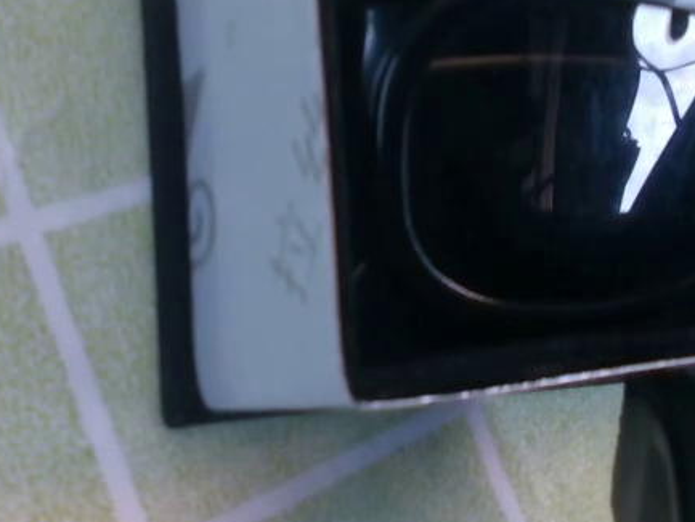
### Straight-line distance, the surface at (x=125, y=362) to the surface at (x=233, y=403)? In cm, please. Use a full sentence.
The straight-line distance between the surface at (x=125, y=362) and the surface at (x=233, y=403) is 1.6 centimetres.

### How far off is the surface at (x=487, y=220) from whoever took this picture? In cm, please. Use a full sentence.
The camera sees the surface at (x=487, y=220) at a depth of 12.4 centimetres.

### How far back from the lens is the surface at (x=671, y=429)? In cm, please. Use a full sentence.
The surface at (x=671, y=429) has a depth from the camera of 9.6 centimetres.

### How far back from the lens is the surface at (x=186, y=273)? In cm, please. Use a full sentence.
Measured from the camera, the surface at (x=186, y=273) is 12.2 centimetres away.

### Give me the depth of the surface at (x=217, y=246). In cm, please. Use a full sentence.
The range from the camera to the surface at (x=217, y=246) is 11.4 centimetres.

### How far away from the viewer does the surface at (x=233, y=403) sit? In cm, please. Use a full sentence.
From where the picture was taken, the surface at (x=233, y=403) is about 11.2 centimetres away.

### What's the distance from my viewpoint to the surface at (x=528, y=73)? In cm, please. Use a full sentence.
From the viewpoint of this photo, the surface at (x=528, y=73) is 12.3 centimetres away.

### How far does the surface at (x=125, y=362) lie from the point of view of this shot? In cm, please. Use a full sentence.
In camera coordinates, the surface at (x=125, y=362) has a depth of 11.9 centimetres.

